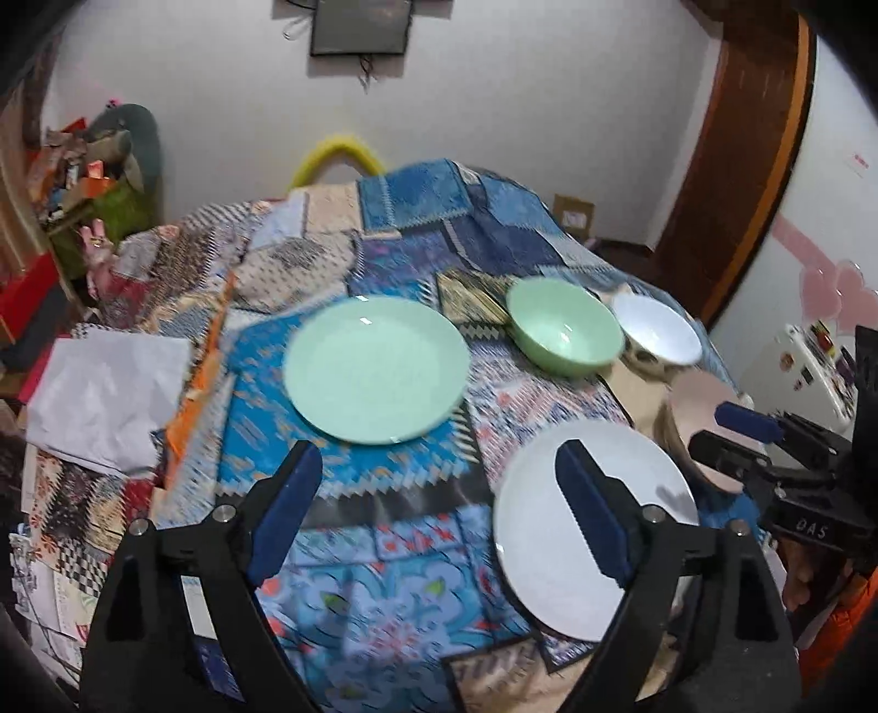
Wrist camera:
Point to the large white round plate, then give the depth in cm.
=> (543,526), 22.4 cm
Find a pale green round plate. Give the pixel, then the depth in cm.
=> (376,368), 33.7 cm
